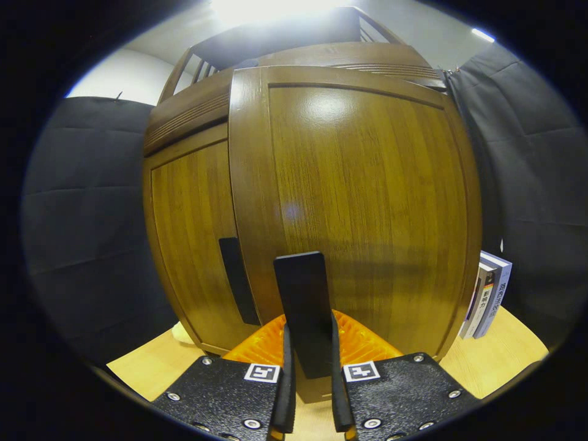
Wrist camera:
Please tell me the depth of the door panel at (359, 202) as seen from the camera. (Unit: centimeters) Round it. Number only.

14

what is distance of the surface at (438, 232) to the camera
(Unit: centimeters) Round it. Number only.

13

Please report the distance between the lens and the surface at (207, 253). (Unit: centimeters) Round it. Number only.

20

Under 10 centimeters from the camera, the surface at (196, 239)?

no

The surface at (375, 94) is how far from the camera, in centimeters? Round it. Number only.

13

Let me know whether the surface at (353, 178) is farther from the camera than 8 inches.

no

